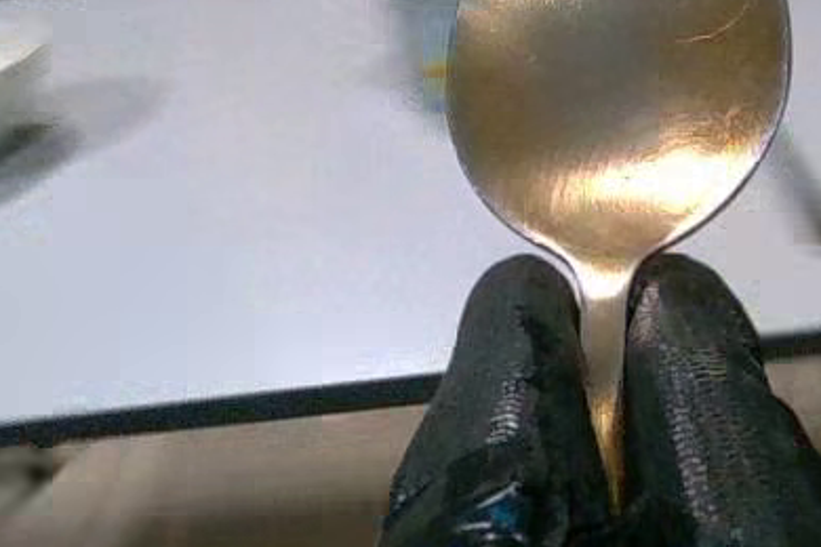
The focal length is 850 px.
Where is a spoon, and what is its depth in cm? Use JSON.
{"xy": [619, 55], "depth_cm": 11.6}
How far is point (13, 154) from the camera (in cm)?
53.7
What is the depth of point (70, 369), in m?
0.35
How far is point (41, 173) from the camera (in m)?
0.51
